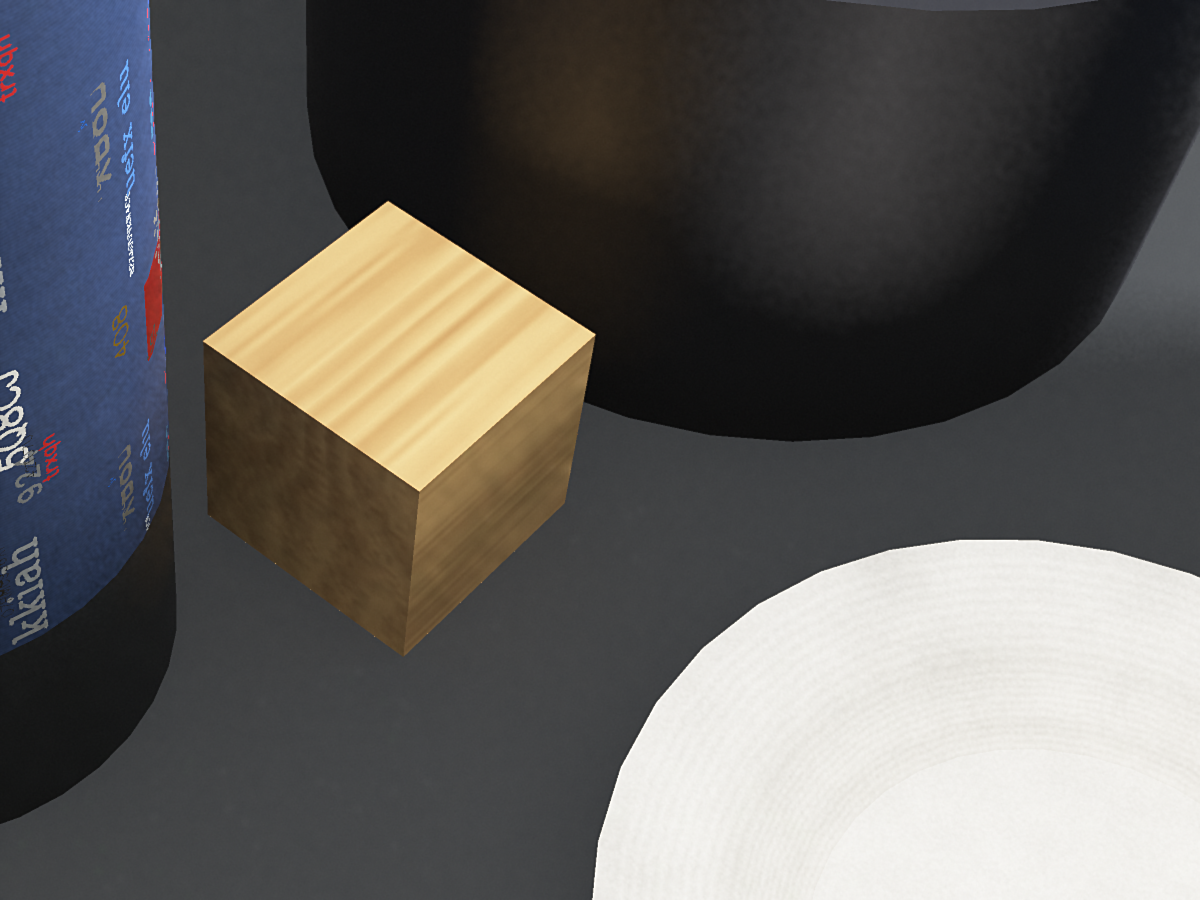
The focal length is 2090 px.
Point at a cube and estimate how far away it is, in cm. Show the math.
Pixel: (392, 423)
Edge pixels: (279, 565), (494, 270)
Size in the image = √((494 - 279)² + (565 - 270)²) = 365 px
Physical size ≈ 5.7 cm
Distance = focal length × physical size / size in the image = 2090 × 5.7 / 365 = 32.6 cm
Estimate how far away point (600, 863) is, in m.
0.28
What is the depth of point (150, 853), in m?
0.29
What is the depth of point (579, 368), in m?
0.32
